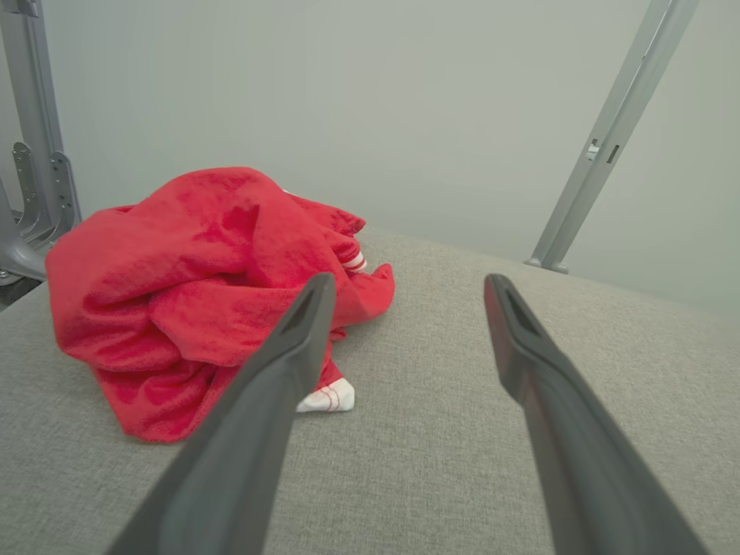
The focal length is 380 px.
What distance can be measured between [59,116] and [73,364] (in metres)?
0.71

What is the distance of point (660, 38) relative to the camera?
21.74 inches

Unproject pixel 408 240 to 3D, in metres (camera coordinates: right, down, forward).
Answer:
(0.047, -0.045, 0.459)

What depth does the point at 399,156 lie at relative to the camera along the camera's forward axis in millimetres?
699

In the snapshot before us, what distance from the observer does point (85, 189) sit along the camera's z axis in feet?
2.60

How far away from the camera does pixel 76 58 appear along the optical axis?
0.66 meters

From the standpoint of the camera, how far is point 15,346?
9.95 inches

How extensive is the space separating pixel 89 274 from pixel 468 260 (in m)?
0.36

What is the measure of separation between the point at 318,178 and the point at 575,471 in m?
0.72

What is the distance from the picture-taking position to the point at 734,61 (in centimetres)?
54.9

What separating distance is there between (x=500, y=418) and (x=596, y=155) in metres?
0.61

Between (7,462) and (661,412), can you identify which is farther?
(661,412)

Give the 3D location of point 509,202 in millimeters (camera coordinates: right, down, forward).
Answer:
(278, -150, 725)

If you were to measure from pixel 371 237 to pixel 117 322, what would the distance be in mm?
286

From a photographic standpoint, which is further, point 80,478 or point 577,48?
point 577,48

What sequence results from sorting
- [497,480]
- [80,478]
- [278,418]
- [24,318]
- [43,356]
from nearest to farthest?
[278,418]
[80,478]
[497,480]
[43,356]
[24,318]

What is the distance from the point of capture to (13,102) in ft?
2.21

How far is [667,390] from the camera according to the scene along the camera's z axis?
0.30m

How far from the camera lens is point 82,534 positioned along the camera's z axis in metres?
0.17

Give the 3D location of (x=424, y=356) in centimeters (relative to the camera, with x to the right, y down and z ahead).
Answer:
(4.2, 6.0, 28.8)

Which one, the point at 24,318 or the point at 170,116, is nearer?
the point at 24,318

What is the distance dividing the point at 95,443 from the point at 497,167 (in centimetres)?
68.9

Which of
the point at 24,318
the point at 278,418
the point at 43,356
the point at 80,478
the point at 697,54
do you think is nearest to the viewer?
the point at 278,418
